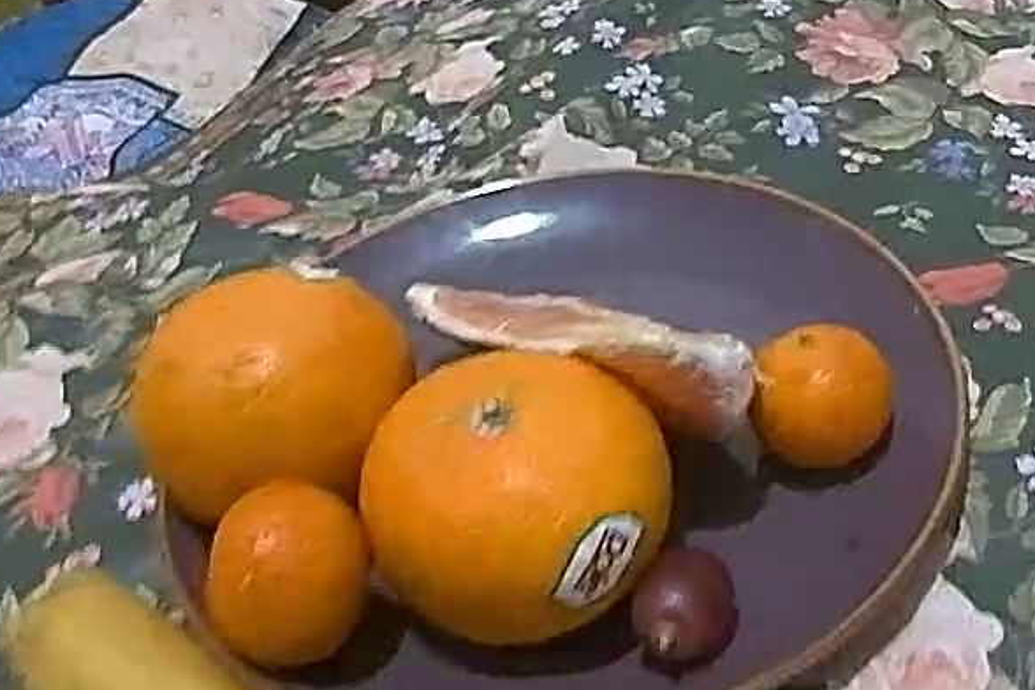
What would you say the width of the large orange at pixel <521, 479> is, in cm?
6.0 centimeters
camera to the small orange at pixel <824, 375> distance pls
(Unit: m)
0.230 meters
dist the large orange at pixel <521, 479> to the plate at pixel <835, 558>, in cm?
6.9 centimeters
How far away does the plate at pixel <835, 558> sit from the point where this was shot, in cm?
22.0 centimeters
